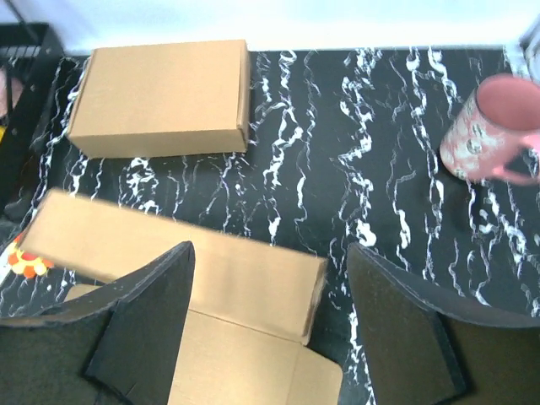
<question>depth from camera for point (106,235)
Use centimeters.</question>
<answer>27.8 cm.</answer>
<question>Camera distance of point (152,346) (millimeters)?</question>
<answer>98 mm.</answer>
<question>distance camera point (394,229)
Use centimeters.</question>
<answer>45.0 cm.</answer>
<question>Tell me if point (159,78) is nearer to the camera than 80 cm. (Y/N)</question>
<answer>Y.</answer>
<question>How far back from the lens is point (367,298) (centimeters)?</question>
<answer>11.7 cm.</answer>
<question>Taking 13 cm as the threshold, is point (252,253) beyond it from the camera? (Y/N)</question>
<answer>Y.</answer>
